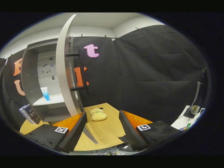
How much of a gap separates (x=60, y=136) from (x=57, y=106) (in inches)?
34.83

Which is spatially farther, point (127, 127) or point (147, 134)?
point (127, 127)

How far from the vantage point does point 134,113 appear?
1.186 m

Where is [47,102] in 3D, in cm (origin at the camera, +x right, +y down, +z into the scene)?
(-47.7, 15.7, 41.1)

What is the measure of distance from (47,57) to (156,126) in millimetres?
975

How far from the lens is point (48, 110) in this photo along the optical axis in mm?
611

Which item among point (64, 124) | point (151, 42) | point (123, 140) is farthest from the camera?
point (151, 42)

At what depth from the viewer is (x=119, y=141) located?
375 mm

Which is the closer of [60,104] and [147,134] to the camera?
[147,134]

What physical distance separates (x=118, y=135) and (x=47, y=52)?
3.747 feet

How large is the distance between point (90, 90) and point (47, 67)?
76.8 centimetres

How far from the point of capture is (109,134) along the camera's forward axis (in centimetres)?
45.6

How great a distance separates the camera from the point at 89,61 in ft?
3.795

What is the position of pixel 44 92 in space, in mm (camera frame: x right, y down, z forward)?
(-502, 71, 408)

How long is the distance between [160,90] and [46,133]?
1104 mm

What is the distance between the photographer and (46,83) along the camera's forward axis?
584 mm

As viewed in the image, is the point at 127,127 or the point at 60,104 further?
the point at 60,104

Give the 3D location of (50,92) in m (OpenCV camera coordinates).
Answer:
(-0.642, 0.095, 0.612)

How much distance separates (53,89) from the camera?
0.632 m

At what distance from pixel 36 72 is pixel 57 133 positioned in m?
0.844

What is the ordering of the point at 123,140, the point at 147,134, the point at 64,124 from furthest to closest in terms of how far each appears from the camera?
the point at 123,140 → the point at 64,124 → the point at 147,134

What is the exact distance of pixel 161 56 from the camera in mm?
801

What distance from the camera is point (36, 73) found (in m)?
0.491
